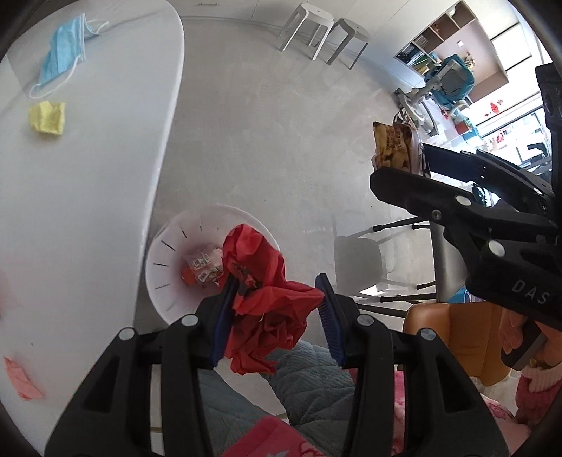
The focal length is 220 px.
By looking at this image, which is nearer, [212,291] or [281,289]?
[281,289]

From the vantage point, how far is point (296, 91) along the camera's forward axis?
3.965ft

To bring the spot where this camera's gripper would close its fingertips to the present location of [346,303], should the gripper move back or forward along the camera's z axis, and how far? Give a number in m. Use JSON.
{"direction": "back", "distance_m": 0.041}

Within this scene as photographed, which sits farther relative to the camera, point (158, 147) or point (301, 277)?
point (301, 277)

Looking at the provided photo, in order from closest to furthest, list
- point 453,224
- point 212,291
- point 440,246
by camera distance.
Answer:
point 453,224, point 212,291, point 440,246

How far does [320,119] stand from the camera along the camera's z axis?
4.016ft

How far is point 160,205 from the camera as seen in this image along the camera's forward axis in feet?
2.655

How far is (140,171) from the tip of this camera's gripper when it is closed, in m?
0.127

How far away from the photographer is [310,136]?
1.158 meters

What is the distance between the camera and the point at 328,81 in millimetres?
1368

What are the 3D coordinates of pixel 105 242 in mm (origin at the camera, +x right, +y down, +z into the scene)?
(-120, 9, 117)

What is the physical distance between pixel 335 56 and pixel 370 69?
2.331 feet

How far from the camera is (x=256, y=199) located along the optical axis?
38.06 inches

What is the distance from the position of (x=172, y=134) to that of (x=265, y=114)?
1.674 ft

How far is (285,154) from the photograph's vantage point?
42.21 inches

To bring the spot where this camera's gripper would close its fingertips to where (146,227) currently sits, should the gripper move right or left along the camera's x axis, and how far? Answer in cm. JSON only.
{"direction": "left", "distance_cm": 9.0}

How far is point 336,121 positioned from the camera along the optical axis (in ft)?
4.188

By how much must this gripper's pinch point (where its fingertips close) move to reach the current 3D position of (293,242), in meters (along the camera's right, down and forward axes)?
(0.079, 0.026, 0.863)

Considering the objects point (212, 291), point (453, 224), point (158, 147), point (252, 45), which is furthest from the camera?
point (252, 45)

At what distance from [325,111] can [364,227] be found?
796mm

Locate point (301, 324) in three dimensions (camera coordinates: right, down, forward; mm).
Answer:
(12, 47, 99)

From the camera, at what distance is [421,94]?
1.406m

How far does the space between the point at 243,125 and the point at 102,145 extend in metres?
1.008

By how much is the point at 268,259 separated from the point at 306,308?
0.100 ft

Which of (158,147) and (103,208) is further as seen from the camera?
(158,147)

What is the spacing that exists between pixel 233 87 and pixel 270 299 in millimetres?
1305

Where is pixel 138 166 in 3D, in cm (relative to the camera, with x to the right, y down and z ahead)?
(-10.4, -4.7, 13.4)
